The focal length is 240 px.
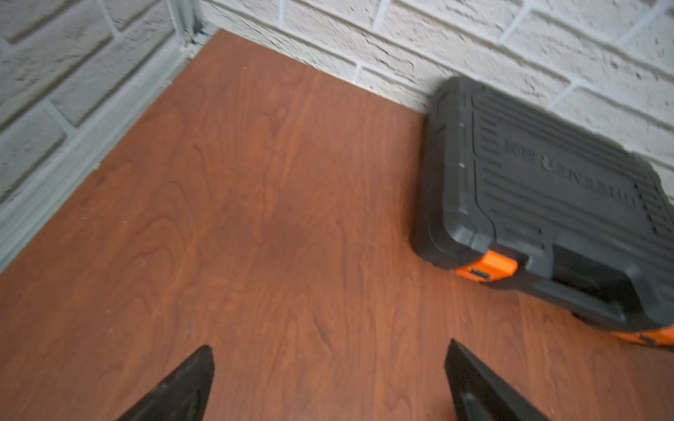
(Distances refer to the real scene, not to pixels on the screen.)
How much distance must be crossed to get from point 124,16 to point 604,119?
2.286ft

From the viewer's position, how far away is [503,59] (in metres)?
0.36

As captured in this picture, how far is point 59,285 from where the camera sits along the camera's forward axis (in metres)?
0.21

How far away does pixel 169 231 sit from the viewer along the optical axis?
0.818 feet

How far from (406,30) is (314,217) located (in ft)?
1.02

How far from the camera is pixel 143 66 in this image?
30.2 centimetres

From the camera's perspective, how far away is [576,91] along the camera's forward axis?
0.37m

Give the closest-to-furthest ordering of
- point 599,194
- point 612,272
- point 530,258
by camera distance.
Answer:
point 530,258 < point 612,272 < point 599,194

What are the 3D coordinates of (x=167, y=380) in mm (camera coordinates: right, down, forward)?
(-49, 46, 70)

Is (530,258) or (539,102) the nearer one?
(530,258)

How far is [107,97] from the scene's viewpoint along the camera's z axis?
26.9cm

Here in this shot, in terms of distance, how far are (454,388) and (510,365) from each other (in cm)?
26.2

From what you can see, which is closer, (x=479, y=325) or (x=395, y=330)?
(x=395, y=330)

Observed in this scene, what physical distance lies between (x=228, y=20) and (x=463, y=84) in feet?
1.31

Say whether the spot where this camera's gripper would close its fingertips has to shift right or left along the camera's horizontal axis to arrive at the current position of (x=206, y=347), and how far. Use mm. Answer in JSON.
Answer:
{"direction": "left", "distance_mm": 46}

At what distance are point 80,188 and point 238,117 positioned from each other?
189 millimetres

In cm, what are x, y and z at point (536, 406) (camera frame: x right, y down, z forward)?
(22.4, 19.3, 25.8)

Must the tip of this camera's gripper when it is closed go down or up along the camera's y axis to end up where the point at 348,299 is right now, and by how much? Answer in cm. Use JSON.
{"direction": "down", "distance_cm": 3.5}

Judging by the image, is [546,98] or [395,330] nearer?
[395,330]

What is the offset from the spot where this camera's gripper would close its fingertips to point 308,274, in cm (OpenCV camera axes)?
(-2.6, 0.9, 16.6)

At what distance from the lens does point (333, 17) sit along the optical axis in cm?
37.2

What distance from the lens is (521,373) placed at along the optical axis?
269 mm

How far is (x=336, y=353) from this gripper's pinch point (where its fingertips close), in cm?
16.0

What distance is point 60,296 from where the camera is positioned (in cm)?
20.7

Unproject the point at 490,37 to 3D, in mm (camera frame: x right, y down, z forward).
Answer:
(232, -247, 346)

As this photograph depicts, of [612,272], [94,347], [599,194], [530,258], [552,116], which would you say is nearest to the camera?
[94,347]

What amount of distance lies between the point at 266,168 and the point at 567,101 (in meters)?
0.48
